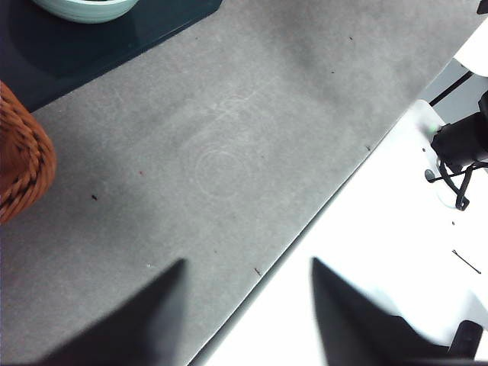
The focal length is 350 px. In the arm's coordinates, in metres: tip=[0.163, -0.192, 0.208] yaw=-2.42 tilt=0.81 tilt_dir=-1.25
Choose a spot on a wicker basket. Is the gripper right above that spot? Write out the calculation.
Wicker basket: at (27, 156)
Going straight down, the gripper lands at: (163, 296)
Offset right in the image ≈ -0.102 m
Offset up in the image ≈ 0.079 m
Image right, in the arm's axes = (cos(yaw), sin(yaw)) = (cos(-2.42), sin(-2.42)) = (-0.751, -0.661)
Image up, in the arm's axes = (-sin(yaw), cos(yaw)) = (0.661, -0.751)
Move = offset right × image right + offset up × image up = -0.102 × (-0.751, -0.661) + 0.079 × (0.661, -0.751) = (0.129, 0.008) m
New position = tip + move = (0.163, -0.192) + (0.129, 0.008) = (0.292, -0.184) m
Distance to move = √(0.129² + 0.008²) = 0.129 m
Lined up (within 0.02 m)? 0.129 ≥ 0.02, so no
